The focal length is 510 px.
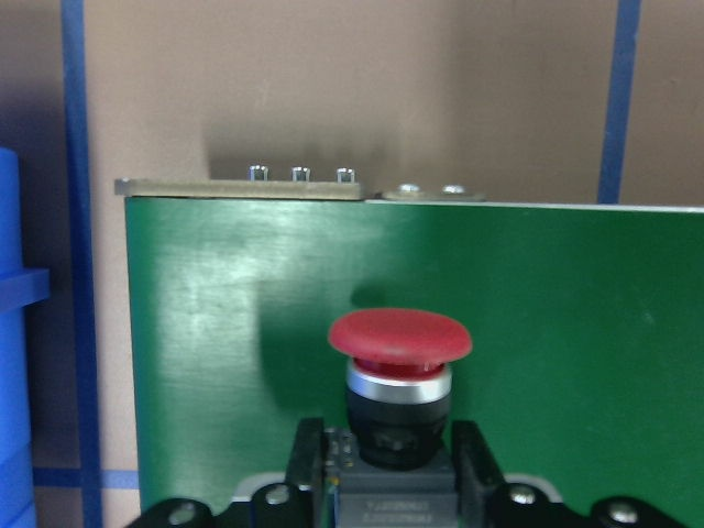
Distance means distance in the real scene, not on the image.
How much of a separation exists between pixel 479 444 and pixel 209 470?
0.10 m

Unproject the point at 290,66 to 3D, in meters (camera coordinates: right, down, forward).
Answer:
(-0.028, -0.088, 0.224)

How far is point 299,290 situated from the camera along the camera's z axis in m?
0.17

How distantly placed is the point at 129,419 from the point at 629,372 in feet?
0.73

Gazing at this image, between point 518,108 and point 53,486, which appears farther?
point 53,486

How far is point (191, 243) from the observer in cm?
16.7

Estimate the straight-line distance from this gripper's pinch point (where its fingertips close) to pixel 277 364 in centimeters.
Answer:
4.8

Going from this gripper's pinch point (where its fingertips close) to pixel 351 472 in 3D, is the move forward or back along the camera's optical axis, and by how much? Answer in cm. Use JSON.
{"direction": "back", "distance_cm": 2.7}

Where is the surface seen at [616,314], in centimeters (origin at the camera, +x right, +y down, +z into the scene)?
(8.9, 1.6, 17.3)

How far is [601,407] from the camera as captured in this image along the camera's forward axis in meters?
0.18

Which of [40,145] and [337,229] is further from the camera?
[40,145]

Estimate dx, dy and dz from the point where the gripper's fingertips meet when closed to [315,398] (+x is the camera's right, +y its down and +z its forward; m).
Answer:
(-0.026, -0.012, 0.016)

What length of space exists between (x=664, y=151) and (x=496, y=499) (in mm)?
191

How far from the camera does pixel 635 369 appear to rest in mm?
176

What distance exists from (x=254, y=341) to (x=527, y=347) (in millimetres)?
93

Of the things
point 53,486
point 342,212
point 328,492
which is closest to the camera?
point 328,492

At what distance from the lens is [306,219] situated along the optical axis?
0.17 meters

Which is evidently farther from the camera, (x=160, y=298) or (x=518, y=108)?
(x=518, y=108)

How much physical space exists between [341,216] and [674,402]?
0.437 ft

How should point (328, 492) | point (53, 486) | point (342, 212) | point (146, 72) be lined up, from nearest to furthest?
point (328, 492) < point (342, 212) < point (146, 72) < point (53, 486)

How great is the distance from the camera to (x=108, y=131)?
22.8 cm

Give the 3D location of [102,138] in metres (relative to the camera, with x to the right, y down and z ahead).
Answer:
(-0.113, -0.057, 0.229)

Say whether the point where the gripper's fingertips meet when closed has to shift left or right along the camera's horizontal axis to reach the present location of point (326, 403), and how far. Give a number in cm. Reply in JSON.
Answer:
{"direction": "left", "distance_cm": 2.2}

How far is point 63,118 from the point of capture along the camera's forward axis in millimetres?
227

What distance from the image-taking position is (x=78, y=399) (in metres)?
0.25

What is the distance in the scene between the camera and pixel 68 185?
0.23m

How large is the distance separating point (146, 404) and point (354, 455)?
0.08 m
